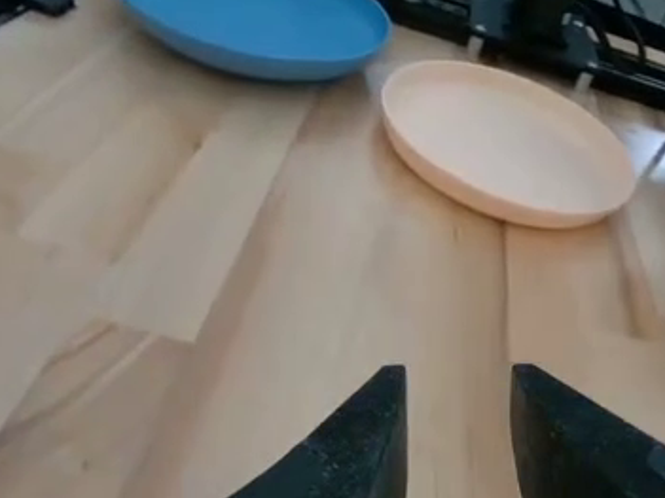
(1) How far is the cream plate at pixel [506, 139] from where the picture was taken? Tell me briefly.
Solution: The camera is 444 millimeters from the cream plate at pixel [506, 139].
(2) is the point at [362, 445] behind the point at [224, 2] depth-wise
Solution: No.
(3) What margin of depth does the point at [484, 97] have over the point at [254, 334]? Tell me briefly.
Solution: Estimated 221 millimeters.
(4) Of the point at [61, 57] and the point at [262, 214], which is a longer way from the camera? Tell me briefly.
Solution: The point at [61, 57] sits farther back.
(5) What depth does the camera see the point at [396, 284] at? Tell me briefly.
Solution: I'd say 308 millimeters.
